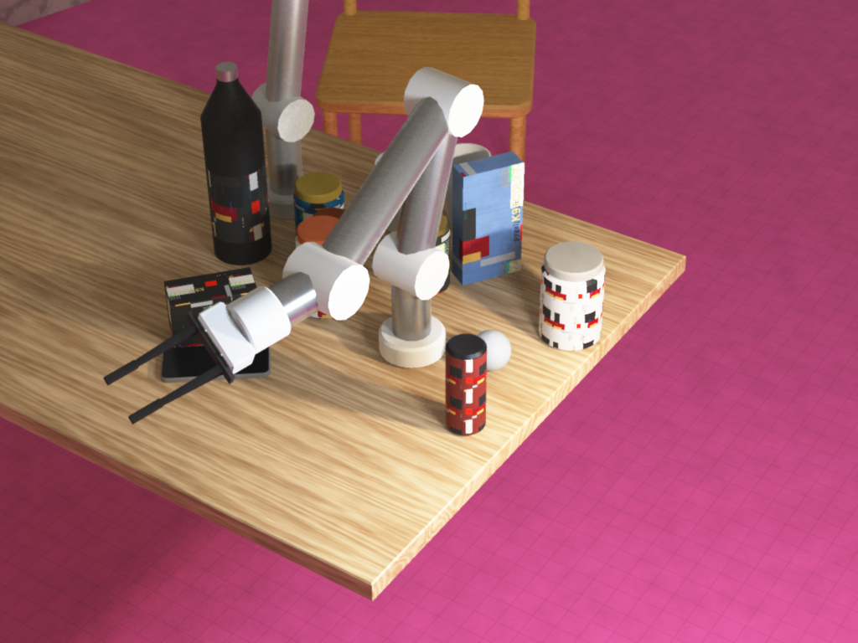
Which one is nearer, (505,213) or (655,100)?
(505,213)

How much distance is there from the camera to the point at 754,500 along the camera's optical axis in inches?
117.88

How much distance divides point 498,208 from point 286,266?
51.2cm

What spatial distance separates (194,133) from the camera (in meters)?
2.771

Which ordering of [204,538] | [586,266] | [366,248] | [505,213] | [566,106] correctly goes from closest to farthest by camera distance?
[366,248] → [586,266] → [505,213] → [204,538] → [566,106]

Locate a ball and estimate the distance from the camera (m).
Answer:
[496, 349], 2.207 m

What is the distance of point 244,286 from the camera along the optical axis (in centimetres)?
227.8

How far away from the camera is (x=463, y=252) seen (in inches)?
93.33

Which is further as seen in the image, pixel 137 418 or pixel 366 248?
pixel 366 248

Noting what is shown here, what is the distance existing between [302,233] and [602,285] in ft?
1.385

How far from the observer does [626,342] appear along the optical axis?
11.085ft

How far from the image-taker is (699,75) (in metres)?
4.308

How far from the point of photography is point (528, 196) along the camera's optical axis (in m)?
3.837

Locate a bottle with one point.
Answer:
(235, 172)

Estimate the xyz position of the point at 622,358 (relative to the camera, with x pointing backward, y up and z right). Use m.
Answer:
(-3.336, -0.076, 0.397)

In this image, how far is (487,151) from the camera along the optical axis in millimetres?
2497

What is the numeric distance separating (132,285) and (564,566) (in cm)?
94.5

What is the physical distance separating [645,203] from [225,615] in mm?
1550

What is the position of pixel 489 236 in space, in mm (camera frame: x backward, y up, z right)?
(-2374, 124, 89)
